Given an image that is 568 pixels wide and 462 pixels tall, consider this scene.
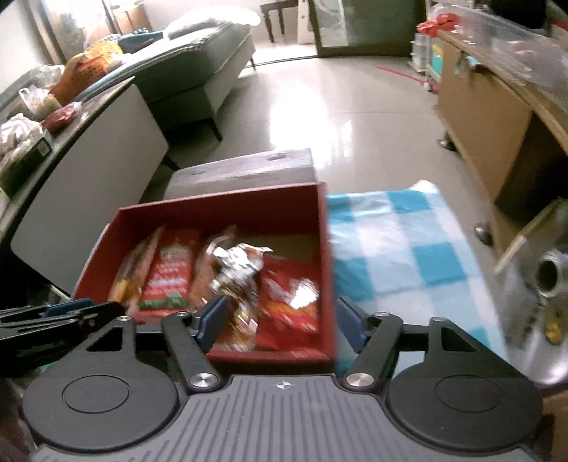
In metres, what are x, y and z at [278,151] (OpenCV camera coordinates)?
(-0.009, -0.154, 0.441)

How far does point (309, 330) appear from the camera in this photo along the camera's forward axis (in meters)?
0.215

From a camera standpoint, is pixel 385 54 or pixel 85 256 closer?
pixel 85 256

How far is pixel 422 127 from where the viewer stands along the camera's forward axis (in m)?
0.788

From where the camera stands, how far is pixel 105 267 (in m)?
0.278

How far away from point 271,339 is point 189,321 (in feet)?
0.392

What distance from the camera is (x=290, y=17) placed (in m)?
1.867

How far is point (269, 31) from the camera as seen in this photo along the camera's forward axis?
184.4 cm

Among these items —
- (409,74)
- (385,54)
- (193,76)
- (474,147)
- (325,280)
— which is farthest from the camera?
(385,54)

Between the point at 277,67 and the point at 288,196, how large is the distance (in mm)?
1505

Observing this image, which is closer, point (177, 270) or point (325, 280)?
point (325, 280)

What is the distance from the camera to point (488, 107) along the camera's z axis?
36.0 centimetres

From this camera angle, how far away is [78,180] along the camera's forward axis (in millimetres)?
449

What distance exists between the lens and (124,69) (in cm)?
66.1

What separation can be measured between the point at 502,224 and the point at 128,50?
191.8 centimetres

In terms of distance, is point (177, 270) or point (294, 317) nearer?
point (294, 317)

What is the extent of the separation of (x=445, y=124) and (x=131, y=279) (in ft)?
2.640

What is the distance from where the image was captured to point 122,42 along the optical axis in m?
1.048

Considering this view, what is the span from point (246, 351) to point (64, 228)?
0.508 m

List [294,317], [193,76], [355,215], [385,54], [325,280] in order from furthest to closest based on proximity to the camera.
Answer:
[385,54]
[193,76]
[355,215]
[294,317]
[325,280]

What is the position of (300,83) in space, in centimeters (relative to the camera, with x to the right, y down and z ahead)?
(8.5, -78.4, 115.8)

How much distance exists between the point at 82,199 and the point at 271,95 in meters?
0.968

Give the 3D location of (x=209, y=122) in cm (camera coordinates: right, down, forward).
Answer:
(-26.9, -43.3, 87.3)
